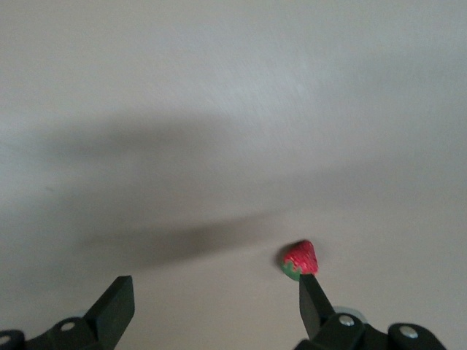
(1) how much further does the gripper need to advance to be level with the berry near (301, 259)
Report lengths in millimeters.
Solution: Approximately 85 millimeters.
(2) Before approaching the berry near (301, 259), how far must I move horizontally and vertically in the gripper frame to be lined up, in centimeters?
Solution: Move the gripper 7.1 centimeters right and 2.5 centimeters down.
